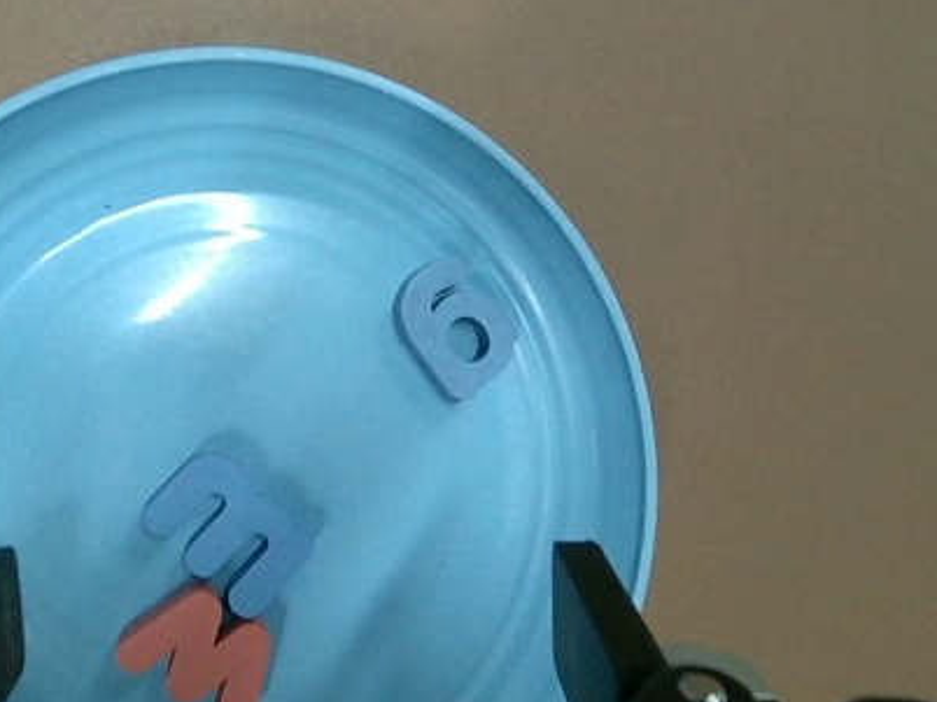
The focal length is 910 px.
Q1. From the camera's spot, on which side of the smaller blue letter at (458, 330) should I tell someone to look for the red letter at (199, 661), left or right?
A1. left

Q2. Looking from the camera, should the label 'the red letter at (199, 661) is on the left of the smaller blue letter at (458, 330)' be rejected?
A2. no

